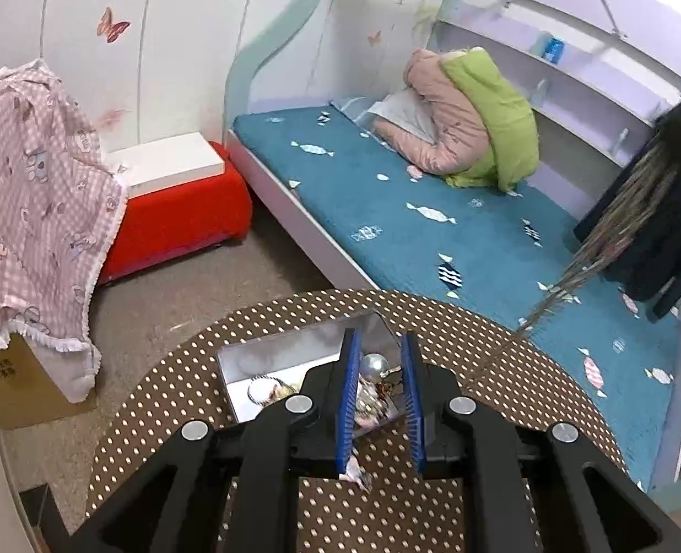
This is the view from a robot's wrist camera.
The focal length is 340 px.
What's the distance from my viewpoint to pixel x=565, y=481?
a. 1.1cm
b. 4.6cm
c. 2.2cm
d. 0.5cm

b.

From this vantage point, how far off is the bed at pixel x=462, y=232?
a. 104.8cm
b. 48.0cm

a.

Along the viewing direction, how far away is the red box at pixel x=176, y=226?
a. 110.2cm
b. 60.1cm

a.

